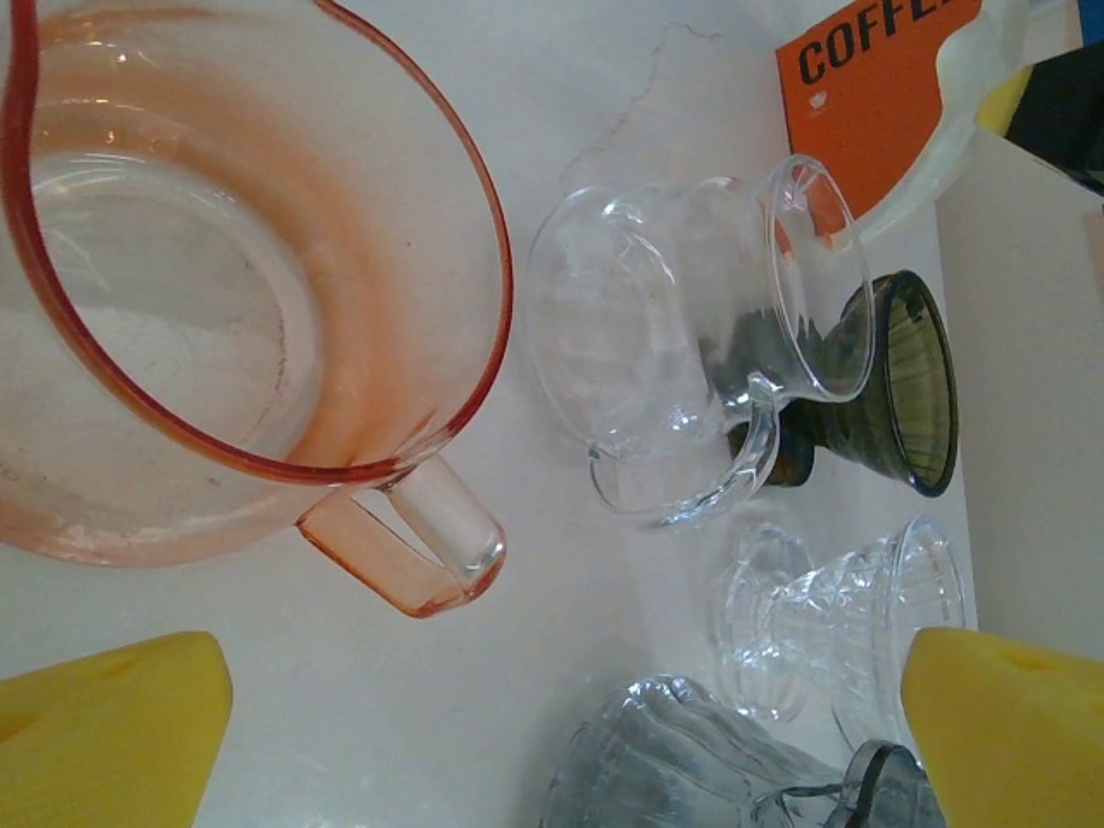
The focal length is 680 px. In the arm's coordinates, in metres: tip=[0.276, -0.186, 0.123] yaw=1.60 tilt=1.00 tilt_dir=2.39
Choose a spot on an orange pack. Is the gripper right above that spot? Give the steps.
Orange pack: pixel (871, 88)
Where the gripper would land: (244, 615)
Error right in the image ≈ 0.306 m
Error up in the image ≈ 0.269 m
Image right, in the arm's axes = (cos(yaw), sin(yaw)) = (cos(1.60), sin(1.60)) = (-0.029, 1.000)
Image up, in the arm's axes = (-sin(yaw), cos(yaw)) = (-1.000, -0.029)
Move = error right * image right + error up * image up = 0.306 * (-0.029, 1.000) + 0.269 * (-1.000, -0.029) = (-0.278, 0.298) m
Goal = tip + move = (0.276, -0.186) + (-0.278, 0.298) = (-0.002, 0.112) m
Distance to move = sqrt((-0.278)^2 + 0.298^2) = 0.408 m
Lined up (within 0.02 m)? 0.408 >= 0.02, so no
